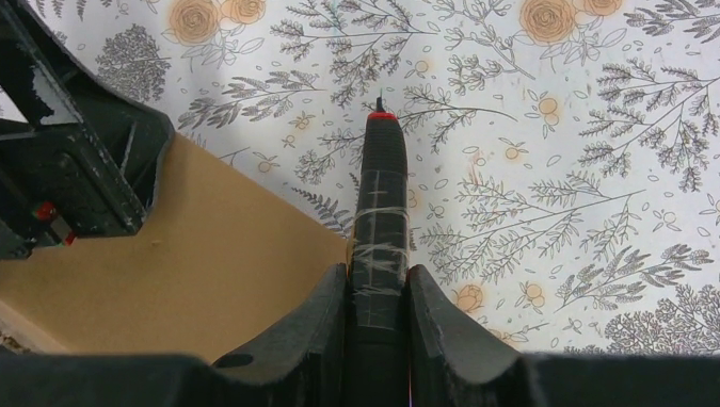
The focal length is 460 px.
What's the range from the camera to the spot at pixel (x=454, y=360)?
About 2.8 inches.
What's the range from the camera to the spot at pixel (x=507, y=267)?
About 12.4 inches.
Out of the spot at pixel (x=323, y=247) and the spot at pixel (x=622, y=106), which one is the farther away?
The spot at pixel (x=622, y=106).
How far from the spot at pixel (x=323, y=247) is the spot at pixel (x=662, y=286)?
About 9.3 inches.
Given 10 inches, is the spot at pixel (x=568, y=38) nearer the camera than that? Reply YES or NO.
NO.
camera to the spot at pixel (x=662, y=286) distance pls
About 11.9 inches.
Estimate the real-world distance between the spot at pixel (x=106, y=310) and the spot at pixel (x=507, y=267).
About 9.5 inches.
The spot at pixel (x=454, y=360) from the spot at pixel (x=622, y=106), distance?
About 12.3 inches.
